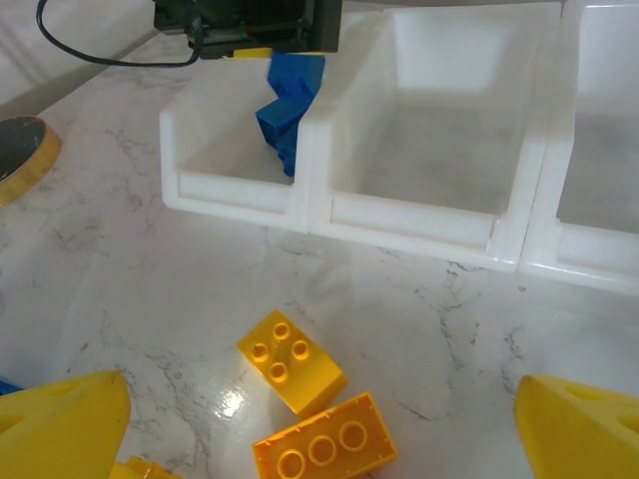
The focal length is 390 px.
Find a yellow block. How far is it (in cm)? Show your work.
Position in the image: (294, 364)
Edge pixels: (272, 385), (313, 343)
Span in the image = sqrt((313 - 272)^2 + (385 - 343)^2) = 59 px
Actual span ≈ 3.0 cm
Depth = focal length * actual span / span in the image = 390 * 3.0 / 59 = 19.8 cm
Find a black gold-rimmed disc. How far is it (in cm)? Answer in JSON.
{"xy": [30, 145], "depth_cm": 41.2}
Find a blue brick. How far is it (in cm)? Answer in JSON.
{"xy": [294, 74], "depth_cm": 30.5}
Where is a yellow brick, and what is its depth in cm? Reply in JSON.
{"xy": [344, 441], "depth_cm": 18.6}
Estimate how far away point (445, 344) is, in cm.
21.5
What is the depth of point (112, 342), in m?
0.262
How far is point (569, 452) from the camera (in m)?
0.075
